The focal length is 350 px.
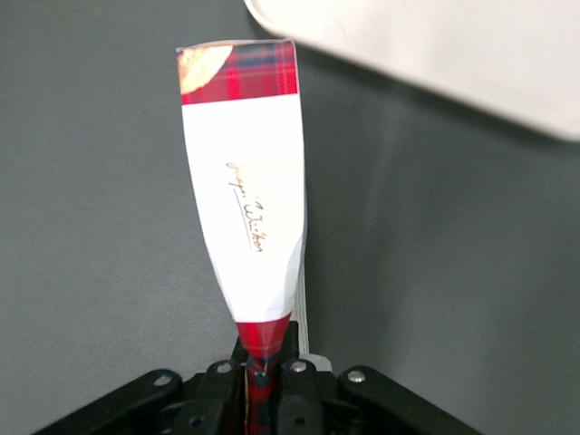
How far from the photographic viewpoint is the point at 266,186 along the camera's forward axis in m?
0.112

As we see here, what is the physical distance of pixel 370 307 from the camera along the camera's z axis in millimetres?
236

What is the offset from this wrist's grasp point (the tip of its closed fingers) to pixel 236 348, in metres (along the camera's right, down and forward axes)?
(-0.009, -0.005, -0.031)

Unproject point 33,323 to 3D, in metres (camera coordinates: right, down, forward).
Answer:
(-0.185, 0.072, 0.250)

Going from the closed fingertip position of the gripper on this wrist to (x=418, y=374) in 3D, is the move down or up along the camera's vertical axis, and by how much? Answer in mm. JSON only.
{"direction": "down", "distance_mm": 51}

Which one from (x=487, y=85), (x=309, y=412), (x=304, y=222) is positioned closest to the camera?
(x=309, y=412)

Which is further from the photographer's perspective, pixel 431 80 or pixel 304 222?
pixel 431 80

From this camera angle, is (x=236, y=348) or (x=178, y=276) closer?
(x=236, y=348)

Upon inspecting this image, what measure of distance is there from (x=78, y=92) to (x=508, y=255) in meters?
0.307

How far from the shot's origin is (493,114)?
0.223 meters

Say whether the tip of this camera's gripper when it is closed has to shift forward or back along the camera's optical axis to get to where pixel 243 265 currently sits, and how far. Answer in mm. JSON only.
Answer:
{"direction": "back", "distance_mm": 49}

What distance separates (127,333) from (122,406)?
169mm

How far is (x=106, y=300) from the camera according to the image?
0.810ft

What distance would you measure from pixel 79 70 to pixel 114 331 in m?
0.181

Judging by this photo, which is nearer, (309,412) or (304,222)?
(309,412)

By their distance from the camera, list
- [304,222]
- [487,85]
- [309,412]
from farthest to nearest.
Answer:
[487,85] → [304,222] → [309,412]

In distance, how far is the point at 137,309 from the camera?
0.807 feet

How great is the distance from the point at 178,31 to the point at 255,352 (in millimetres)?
214

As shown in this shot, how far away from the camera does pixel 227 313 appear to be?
239mm

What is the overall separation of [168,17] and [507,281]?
0.930ft

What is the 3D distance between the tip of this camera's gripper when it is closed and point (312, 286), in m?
0.078

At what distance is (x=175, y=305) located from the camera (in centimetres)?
24.3

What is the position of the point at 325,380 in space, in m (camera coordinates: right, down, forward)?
(0.011, 0.052, 0.116)

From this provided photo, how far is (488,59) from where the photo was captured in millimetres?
219

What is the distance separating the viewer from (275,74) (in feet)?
0.350

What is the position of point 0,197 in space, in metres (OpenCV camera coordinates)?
(-0.204, -0.018, 0.244)

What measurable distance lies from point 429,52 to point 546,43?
0.069m
